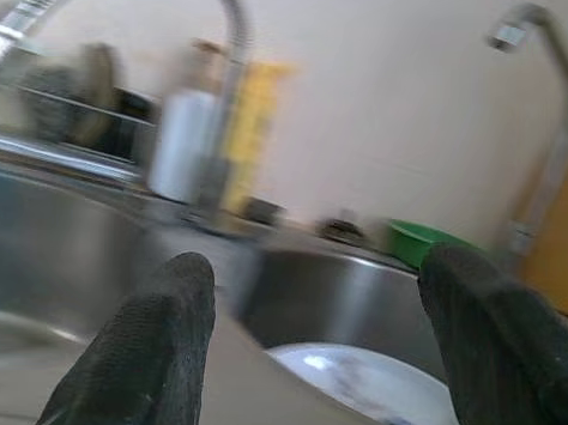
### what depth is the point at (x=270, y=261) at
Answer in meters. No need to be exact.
0.56 meters or so.

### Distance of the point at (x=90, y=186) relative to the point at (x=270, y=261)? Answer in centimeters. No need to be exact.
23 centimeters

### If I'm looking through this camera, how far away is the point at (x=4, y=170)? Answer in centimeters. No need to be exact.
Looks like 54 centimeters.

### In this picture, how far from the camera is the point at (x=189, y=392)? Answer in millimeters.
Estimated at 73 millimeters.

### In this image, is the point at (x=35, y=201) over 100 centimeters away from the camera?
No.

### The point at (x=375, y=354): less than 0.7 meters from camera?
Yes.

